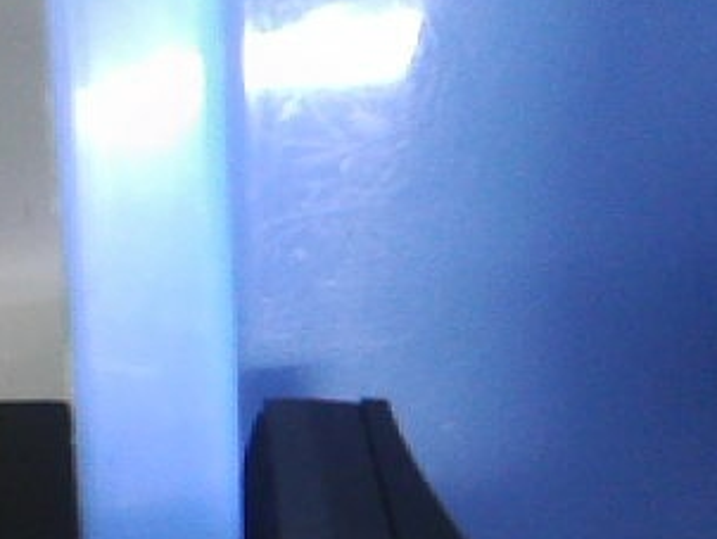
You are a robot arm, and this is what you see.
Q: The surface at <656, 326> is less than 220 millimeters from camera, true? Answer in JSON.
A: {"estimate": true}
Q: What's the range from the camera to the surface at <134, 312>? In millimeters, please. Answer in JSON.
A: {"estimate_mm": 76}
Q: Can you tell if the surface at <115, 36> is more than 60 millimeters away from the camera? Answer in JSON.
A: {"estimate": true}
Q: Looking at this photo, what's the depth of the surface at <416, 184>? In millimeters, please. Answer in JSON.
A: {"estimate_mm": 165}
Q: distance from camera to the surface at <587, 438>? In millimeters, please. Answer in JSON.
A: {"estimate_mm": 171}
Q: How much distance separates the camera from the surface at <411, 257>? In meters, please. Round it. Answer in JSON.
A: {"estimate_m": 0.17}
